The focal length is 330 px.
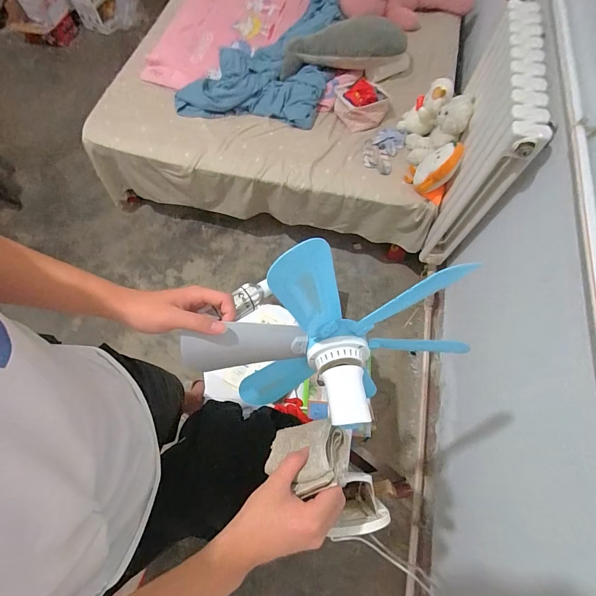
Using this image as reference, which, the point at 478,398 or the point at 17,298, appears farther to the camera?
the point at 478,398

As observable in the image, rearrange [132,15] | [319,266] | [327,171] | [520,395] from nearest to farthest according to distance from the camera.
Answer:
1. [319,266]
2. [520,395]
3. [327,171]
4. [132,15]

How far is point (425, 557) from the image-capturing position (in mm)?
1016

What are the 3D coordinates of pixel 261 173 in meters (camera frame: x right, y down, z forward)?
(-0.143, -0.486, 1.295)

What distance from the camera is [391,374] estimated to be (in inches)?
56.42

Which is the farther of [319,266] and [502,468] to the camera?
[502,468]

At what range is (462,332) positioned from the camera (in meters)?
1.261

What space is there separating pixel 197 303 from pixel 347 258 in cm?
130.1

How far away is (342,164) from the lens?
4.171ft

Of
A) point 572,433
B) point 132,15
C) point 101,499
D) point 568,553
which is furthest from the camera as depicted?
point 132,15

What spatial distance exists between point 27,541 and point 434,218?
4.305ft

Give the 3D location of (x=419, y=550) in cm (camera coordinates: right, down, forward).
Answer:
(38.3, 79.9, 104.8)

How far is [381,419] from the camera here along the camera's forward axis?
133.0cm

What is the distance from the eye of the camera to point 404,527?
3.808 ft

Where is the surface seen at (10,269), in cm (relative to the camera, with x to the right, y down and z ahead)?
(-30.6, -3.1, 35.2)

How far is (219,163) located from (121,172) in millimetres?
474

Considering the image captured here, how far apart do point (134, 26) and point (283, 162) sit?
168.9 centimetres

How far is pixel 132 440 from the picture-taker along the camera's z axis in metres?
0.472

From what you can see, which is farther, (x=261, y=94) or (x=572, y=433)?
(x=261, y=94)

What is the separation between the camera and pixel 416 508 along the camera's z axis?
1.132 metres

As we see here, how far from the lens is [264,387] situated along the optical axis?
533mm

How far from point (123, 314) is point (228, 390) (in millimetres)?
660

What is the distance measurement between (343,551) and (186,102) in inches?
71.97
